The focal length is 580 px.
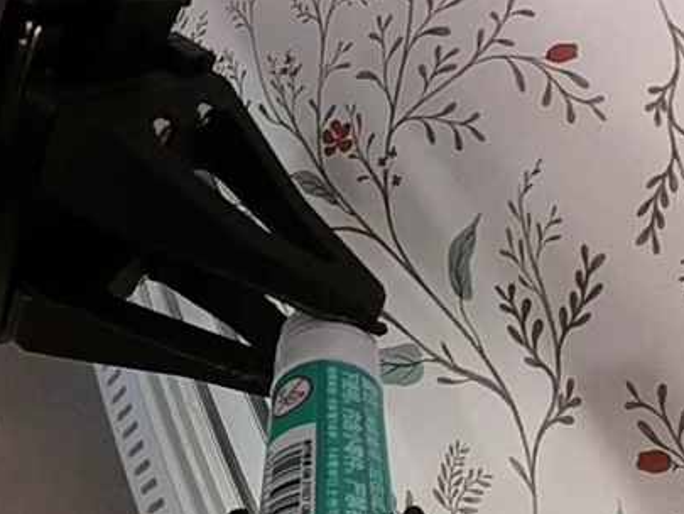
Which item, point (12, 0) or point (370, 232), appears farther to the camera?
point (370, 232)

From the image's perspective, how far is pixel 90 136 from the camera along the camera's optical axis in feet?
0.335

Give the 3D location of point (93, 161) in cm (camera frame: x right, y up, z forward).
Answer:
(-4.8, 1.8, 10.4)

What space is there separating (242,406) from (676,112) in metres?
0.203

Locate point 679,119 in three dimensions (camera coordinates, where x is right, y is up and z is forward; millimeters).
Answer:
(103, 41, 151)

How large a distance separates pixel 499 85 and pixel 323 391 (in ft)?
0.438

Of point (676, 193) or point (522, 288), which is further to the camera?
point (522, 288)

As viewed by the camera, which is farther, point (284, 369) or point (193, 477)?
point (193, 477)

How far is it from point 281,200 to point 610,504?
130mm

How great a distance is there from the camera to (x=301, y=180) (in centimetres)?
24.1

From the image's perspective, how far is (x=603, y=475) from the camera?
15.2 centimetres

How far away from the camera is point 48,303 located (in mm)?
118

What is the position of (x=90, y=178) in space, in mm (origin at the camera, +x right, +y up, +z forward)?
(-50, 15, 106)

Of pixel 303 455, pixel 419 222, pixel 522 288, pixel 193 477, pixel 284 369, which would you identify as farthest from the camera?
pixel 193 477

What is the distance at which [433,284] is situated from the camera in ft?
0.647

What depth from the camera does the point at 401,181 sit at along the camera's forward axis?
8.28 inches

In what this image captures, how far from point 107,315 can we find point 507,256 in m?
0.122

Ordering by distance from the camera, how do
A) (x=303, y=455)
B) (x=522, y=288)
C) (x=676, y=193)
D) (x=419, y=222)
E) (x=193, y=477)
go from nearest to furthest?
(x=303, y=455) → (x=676, y=193) → (x=522, y=288) → (x=419, y=222) → (x=193, y=477)

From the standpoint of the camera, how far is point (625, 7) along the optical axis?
164 mm

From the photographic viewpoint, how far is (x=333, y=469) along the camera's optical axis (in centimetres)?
8.8

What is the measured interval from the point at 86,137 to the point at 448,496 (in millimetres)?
156

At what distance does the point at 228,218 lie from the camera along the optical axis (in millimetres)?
115

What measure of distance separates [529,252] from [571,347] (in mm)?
33
